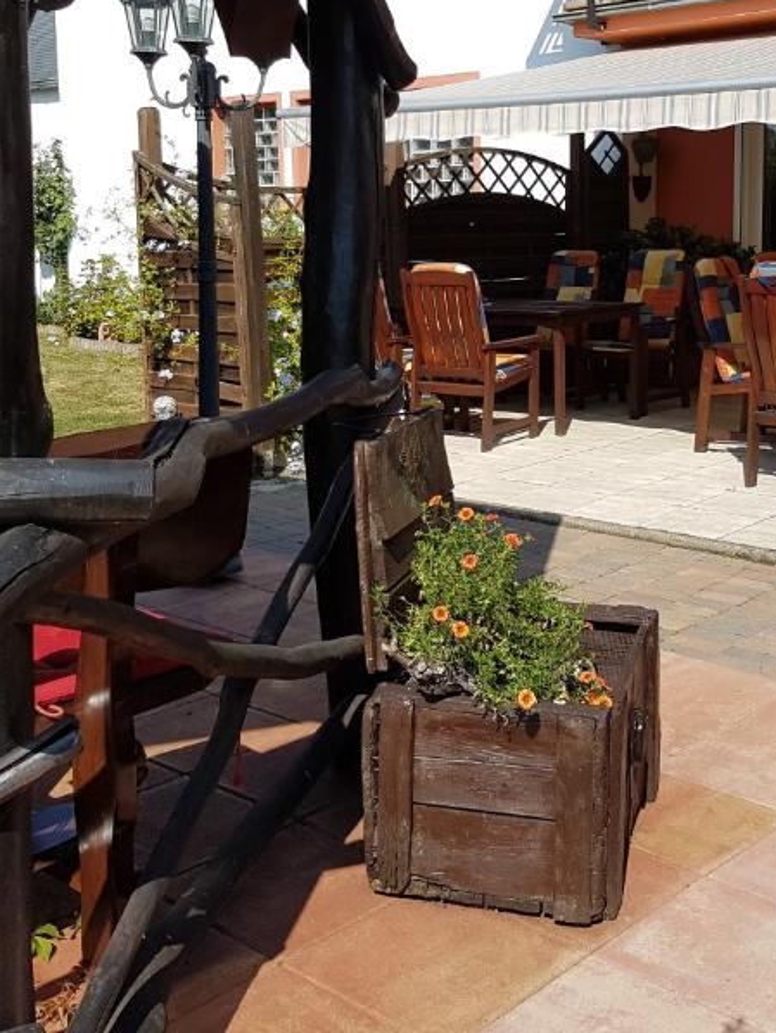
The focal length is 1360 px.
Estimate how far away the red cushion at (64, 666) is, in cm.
299.2
